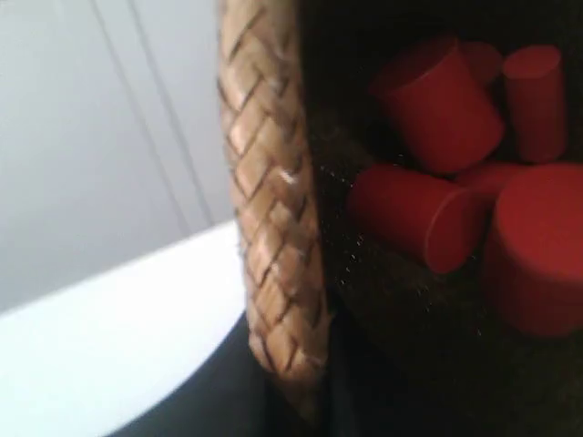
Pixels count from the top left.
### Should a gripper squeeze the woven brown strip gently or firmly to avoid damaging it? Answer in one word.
Gently

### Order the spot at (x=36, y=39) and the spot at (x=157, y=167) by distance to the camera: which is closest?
The spot at (x=36, y=39) is closer to the camera.

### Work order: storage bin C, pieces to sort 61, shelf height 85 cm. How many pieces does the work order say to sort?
61 pieces

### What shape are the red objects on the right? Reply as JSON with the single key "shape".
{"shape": "cylinder"}

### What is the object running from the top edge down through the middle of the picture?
It is the woven, light brown rim or handle of what looks like a basket.

